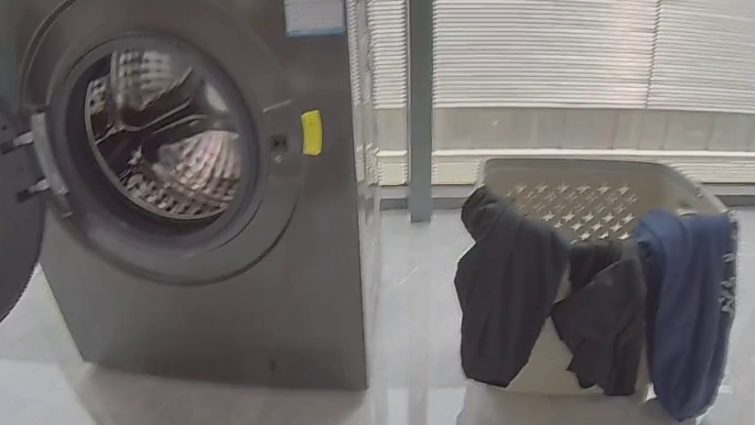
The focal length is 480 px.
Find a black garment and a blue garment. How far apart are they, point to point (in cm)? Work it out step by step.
Black garment: pixel (517, 259), depth ≈ 61.2 cm
Blue garment: pixel (688, 255), depth ≈ 56.6 cm
Gap across the image ≈ 23.9 cm
Depth gap = 61.2 − 56.6 = 4.6 cm
Total distance = √(gap across the image² + depth gap²) = √(23.9² + 4.6²) = 24.3 cm
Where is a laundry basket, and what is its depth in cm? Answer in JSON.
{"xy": [590, 201], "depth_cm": 84.0}
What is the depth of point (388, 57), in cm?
125.9
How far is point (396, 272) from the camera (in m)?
1.16
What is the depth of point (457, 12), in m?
1.23
